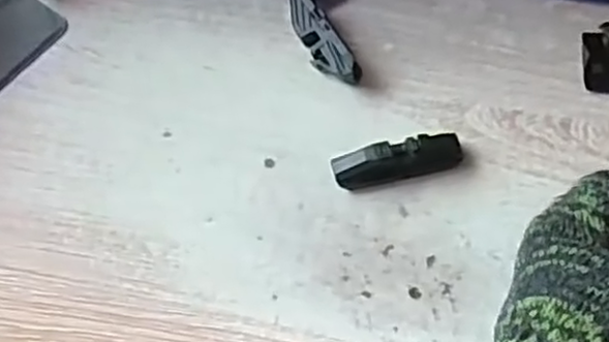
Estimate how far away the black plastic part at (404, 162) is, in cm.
41.6
